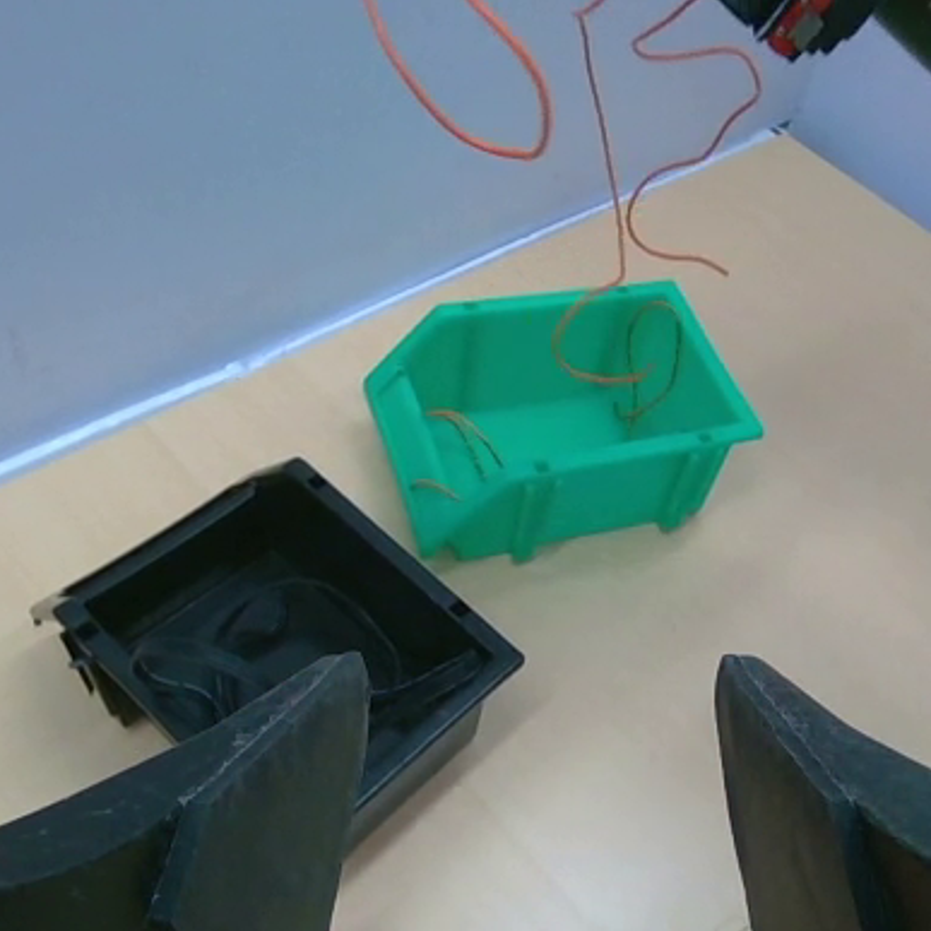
Compared with the gripper, is the black plastic bin at [273, 578] farther left? Reply YES or NO.
Answer:
YES.
With the green plastic bin at [566, 458] as the reference, is the black plastic bin at [273, 578] to its left or right in the image?
Answer:
Left.
